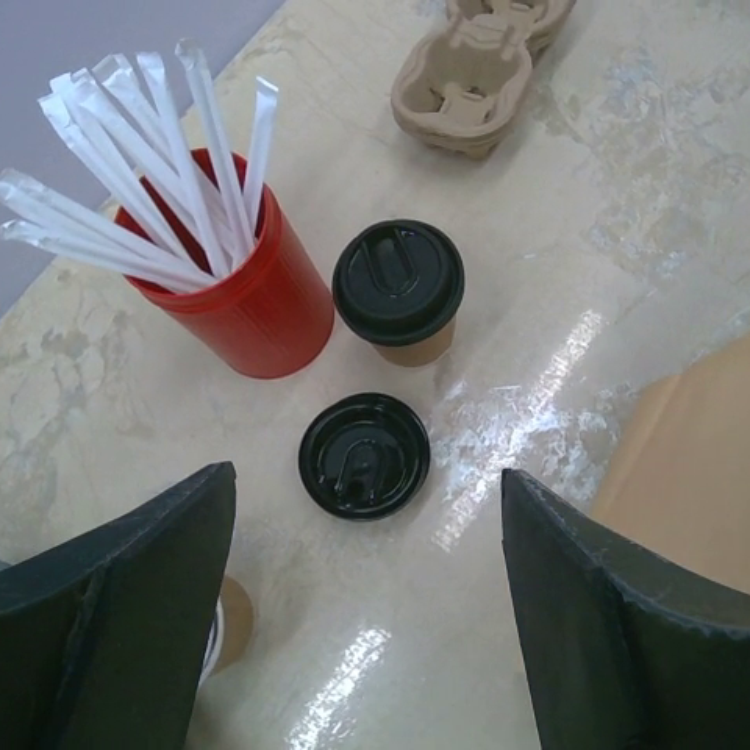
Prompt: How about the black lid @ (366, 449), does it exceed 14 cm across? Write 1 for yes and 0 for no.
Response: 0

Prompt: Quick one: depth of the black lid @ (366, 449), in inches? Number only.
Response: 17

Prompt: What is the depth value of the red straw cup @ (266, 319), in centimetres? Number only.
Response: 41

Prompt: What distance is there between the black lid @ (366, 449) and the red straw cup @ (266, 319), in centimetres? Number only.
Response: 12

